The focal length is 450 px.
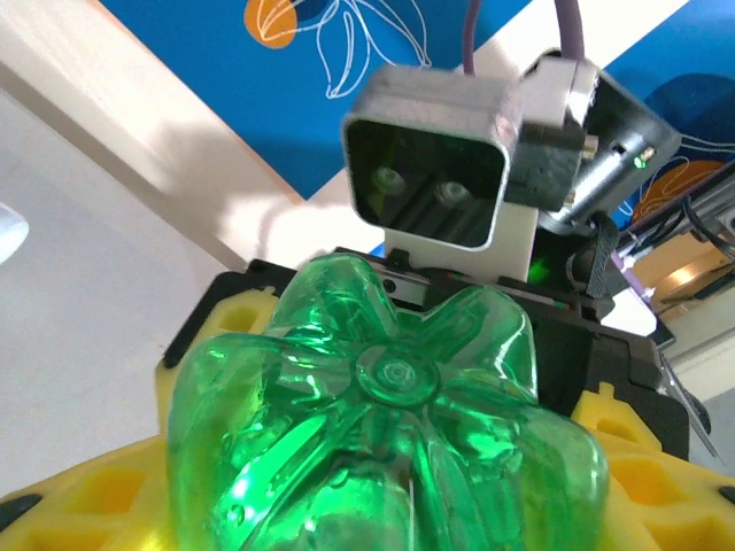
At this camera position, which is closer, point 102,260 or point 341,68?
point 102,260

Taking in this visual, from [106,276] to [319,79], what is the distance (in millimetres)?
336

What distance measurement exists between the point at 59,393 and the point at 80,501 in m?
0.351

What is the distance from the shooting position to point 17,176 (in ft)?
1.445

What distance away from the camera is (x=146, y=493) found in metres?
0.065

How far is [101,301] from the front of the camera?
1.410 feet

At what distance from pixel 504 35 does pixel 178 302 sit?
0.498 meters

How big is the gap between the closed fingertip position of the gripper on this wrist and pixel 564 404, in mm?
66

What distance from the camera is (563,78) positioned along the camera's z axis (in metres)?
0.113

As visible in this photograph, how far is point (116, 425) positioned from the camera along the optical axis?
0.370 metres

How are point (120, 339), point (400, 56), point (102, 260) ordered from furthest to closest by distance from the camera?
point (400, 56) > point (102, 260) > point (120, 339)

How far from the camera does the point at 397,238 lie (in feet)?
0.539

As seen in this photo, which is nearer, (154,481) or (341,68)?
(154,481)

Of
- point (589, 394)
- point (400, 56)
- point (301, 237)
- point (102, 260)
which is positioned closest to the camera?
point (589, 394)

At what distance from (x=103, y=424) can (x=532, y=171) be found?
386mm

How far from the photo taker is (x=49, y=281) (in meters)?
0.399

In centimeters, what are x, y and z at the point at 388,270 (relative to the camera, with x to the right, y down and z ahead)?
(0.7, -0.2, 16.1)

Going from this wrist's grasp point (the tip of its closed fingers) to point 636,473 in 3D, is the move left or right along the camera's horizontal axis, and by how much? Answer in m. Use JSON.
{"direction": "right", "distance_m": 0.041}

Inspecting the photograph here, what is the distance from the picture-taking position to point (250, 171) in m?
0.621

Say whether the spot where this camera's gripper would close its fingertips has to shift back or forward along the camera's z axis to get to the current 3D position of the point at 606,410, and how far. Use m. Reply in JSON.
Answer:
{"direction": "forward", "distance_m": 0.019}

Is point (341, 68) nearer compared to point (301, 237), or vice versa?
point (341, 68)

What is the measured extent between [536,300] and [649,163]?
0.289 ft

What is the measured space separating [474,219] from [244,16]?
52.2 cm

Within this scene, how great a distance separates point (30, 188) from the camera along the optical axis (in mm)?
442

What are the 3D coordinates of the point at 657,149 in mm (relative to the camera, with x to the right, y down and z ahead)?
(114, -49, 176)

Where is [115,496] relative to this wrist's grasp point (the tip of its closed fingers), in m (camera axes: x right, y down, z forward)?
(-0.042, 0.001, -0.022)

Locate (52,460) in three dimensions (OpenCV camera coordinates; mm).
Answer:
(-225, 133, 319)
